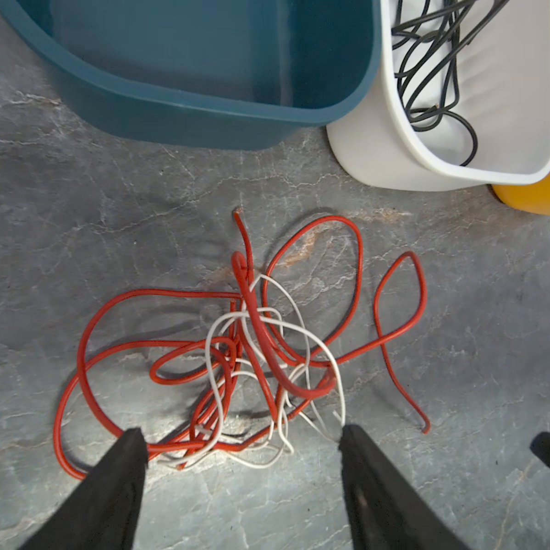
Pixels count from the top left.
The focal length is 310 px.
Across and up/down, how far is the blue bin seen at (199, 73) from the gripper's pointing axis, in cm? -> left: 1.9 / up: 10.3
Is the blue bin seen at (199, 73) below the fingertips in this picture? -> no
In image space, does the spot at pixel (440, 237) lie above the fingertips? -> yes
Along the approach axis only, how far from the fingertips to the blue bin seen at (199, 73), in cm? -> 14.9
